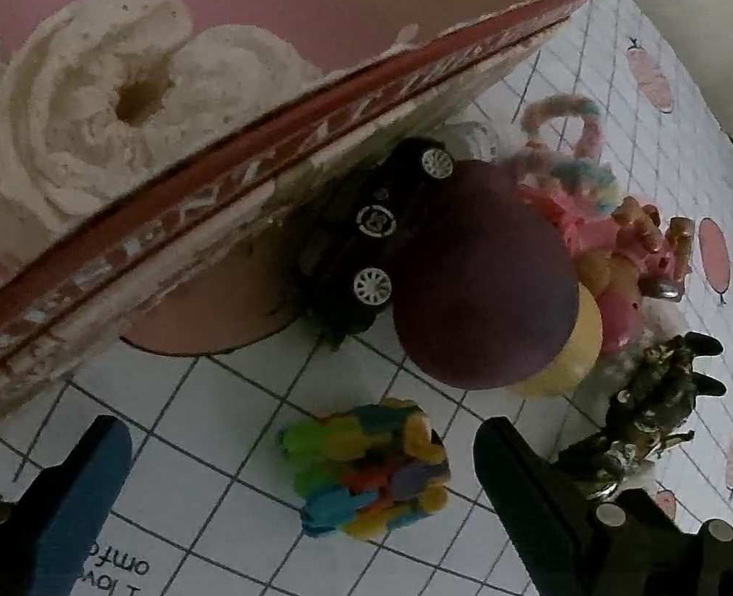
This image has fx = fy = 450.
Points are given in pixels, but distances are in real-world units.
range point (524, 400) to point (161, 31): 18.4 cm
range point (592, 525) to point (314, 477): 8.4 cm
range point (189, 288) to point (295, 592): 10.8 cm
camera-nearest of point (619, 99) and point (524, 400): point (524, 400)
